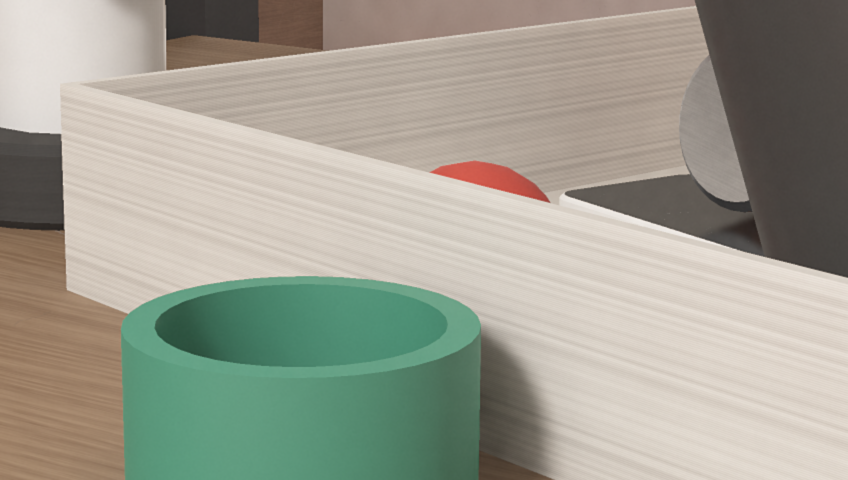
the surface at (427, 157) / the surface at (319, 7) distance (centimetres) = 326
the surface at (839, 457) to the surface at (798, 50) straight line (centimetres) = 10
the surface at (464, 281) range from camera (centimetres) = 58
